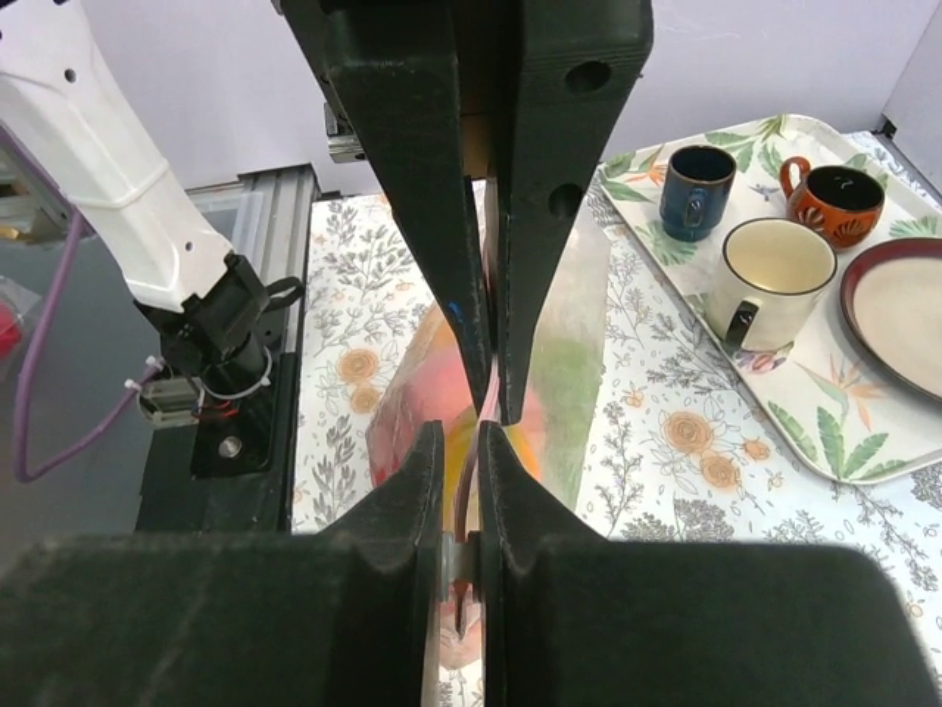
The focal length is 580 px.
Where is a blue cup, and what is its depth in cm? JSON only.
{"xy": [696, 189], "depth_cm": 55.2}
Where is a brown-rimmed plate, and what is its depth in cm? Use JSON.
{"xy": [901, 314], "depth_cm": 52.7}
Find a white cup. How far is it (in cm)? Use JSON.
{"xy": [774, 274], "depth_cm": 49.2}
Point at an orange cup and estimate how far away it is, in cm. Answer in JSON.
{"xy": [842, 199], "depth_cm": 57.0}
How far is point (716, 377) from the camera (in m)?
0.518
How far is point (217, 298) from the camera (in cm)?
43.2
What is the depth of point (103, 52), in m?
0.605
